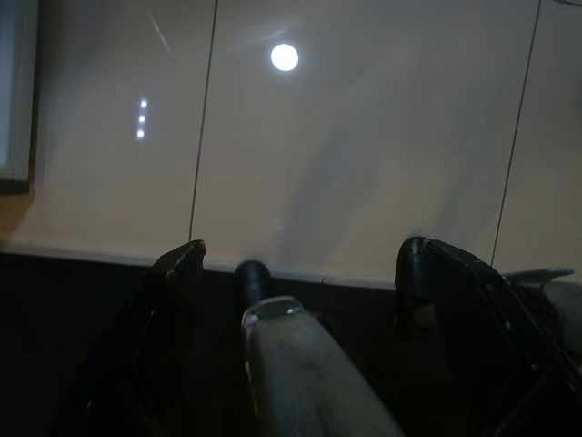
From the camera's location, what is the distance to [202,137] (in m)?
0.586

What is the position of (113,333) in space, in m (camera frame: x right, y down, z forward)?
(-0.035, 0.022, 0.070)

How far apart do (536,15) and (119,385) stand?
33.88 inches

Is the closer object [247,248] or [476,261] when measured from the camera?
[476,261]

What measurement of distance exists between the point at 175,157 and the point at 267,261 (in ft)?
0.746

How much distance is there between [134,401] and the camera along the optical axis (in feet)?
0.213

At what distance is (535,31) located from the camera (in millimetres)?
656

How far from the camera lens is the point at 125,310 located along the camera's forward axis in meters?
0.074

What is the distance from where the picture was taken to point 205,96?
58.2cm

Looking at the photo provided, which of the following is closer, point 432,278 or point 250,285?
point 432,278

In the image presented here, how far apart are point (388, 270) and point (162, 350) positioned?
0.601 meters

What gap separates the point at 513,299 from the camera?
7.4 cm

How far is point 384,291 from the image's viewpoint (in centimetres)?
60.2

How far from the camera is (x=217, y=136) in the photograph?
590 mm

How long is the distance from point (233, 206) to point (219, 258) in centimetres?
9.1

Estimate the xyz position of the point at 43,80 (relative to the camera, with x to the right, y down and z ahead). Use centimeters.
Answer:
(-37.7, -21.0, 53.3)

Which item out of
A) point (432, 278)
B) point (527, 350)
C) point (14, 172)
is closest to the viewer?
point (527, 350)

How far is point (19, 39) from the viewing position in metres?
0.454

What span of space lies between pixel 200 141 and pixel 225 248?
0.183 meters

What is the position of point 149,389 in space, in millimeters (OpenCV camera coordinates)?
(-27, 32, 67)

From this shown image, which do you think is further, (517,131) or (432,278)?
(517,131)

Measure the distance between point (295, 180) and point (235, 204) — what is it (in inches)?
4.28

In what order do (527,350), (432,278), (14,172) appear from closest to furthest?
(527,350) → (432,278) → (14,172)
